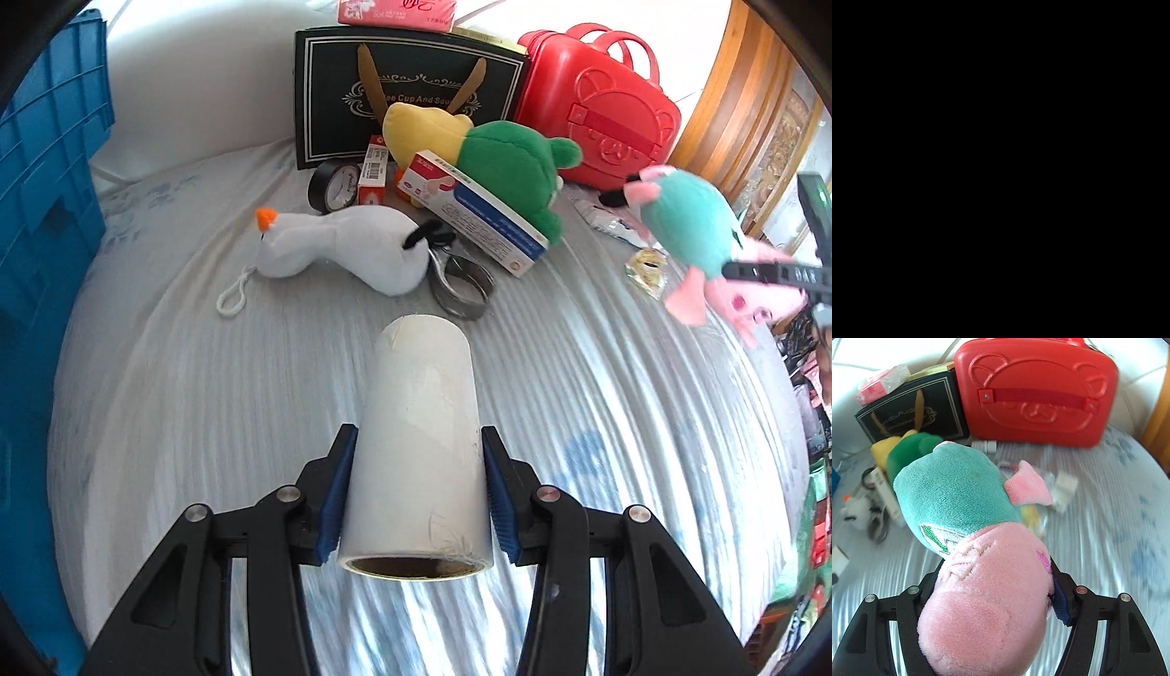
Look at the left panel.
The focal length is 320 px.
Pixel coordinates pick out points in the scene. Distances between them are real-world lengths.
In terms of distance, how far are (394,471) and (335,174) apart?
248mm

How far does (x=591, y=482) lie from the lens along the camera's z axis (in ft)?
0.584

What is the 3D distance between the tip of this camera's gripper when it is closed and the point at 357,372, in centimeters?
7.7

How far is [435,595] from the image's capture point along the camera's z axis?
13.4 centimetres

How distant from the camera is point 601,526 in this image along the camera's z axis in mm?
65

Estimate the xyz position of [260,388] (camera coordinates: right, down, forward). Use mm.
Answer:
(-95, 22, 179)

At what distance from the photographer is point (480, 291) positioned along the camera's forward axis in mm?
241

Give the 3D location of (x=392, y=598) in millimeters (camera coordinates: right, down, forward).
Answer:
(-12, 128, 131)

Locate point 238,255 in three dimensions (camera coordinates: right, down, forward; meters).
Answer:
(-0.149, -0.082, 0.232)

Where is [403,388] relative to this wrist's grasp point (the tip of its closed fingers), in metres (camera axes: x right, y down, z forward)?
(-0.004, -0.022, -0.019)

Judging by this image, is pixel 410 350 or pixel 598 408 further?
pixel 598 408

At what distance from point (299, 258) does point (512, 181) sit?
18.7 cm

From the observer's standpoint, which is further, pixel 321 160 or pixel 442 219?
pixel 321 160

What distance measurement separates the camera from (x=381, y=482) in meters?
0.086

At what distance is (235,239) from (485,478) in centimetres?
27.3

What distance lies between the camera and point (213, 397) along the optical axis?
17.0 cm

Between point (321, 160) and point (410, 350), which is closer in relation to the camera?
point (410, 350)

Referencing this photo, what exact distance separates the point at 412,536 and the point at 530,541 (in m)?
0.030

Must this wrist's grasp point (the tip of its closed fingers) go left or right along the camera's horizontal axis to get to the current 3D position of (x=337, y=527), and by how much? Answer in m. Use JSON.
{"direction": "left", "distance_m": 0.022}

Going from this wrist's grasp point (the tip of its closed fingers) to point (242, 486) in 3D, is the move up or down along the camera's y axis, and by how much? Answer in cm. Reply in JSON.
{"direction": "down", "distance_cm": 3.9}

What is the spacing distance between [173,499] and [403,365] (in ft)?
0.521

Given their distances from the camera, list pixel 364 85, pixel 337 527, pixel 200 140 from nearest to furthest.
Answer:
pixel 337 527, pixel 364 85, pixel 200 140

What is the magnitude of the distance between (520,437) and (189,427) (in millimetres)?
207

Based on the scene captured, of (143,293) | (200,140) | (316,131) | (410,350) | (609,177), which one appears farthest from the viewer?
(609,177)

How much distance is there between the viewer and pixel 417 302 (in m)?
0.232

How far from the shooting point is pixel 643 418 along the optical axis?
209 mm

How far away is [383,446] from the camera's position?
0.095 meters
